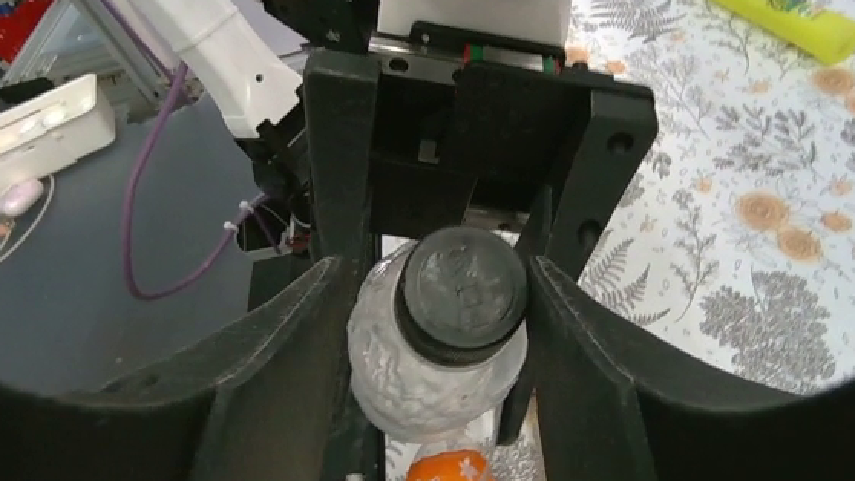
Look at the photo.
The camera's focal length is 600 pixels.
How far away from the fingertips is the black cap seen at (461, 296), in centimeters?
2 cm.
